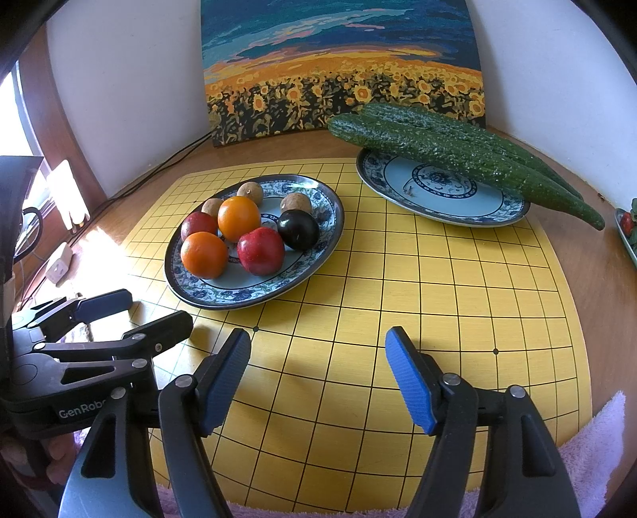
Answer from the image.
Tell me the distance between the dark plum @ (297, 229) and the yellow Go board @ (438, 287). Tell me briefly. Roughly 0.096m in a straight line.
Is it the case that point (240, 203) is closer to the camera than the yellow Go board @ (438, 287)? no
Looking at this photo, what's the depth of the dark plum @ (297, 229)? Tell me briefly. I'd say 0.154m.
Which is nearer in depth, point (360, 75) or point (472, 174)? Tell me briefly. The nearer one is point (472, 174).
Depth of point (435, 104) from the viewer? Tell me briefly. The depth is 0.299m.
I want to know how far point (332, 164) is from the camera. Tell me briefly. About 0.256m.
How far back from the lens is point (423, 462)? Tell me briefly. It's 0.079m away.
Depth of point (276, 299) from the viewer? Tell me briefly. I'd say 0.151m.
